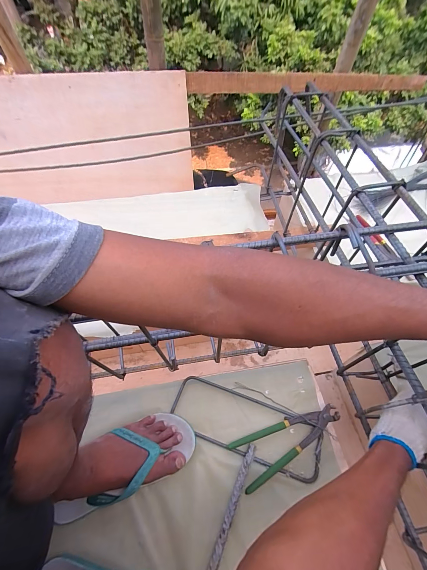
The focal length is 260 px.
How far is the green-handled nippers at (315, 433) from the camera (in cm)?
48.5
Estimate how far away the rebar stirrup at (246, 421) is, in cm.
51.2
